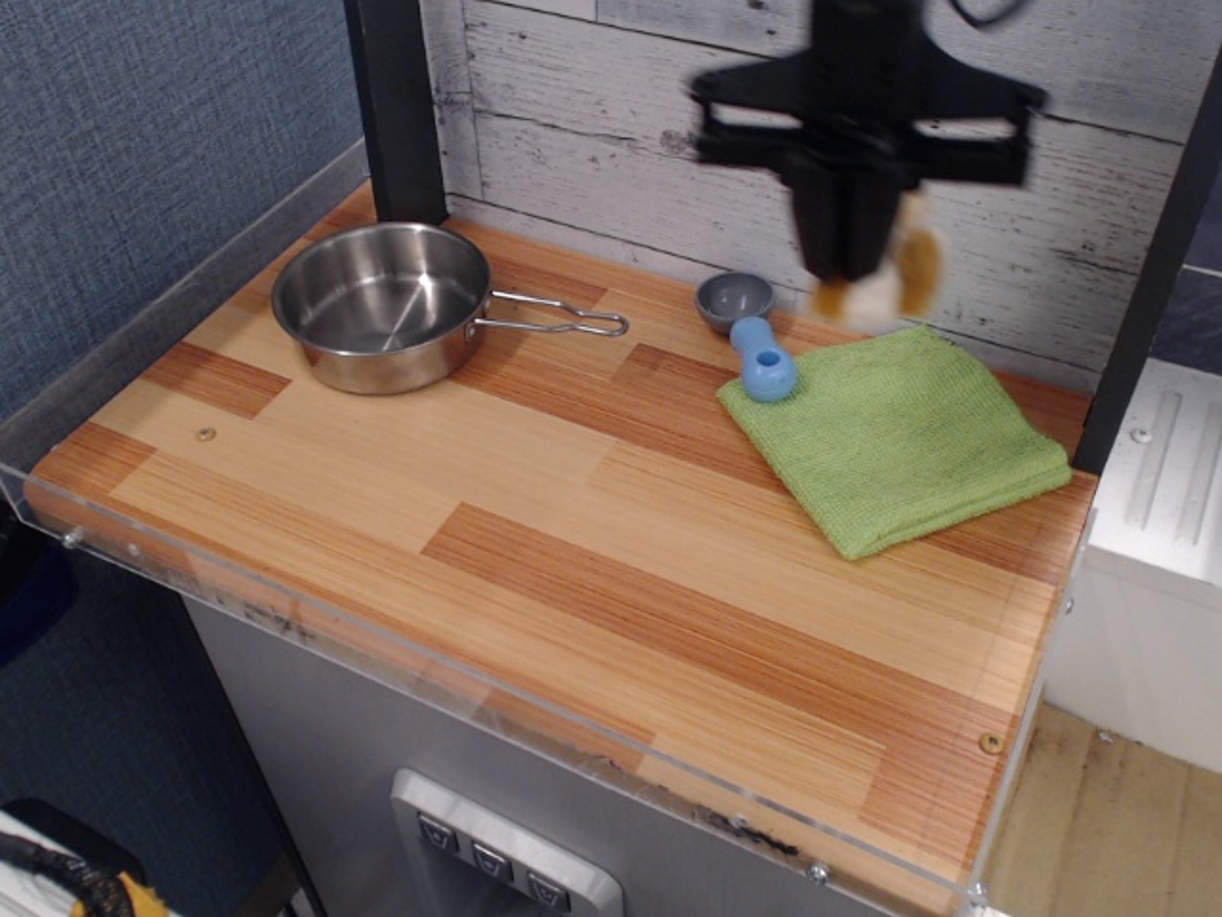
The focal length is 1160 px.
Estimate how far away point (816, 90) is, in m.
0.33
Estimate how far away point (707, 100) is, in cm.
35.4
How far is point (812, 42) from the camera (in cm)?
32.3
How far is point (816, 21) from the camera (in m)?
0.32
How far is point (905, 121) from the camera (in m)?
0.34
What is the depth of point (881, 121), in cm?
33.5
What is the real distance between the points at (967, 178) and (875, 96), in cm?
4.3
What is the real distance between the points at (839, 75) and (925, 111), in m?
0.03
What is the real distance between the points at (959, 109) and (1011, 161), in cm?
2.5
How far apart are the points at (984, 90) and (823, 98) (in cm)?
4.6
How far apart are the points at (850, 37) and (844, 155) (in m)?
0.05
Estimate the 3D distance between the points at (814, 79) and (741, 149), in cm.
4.1
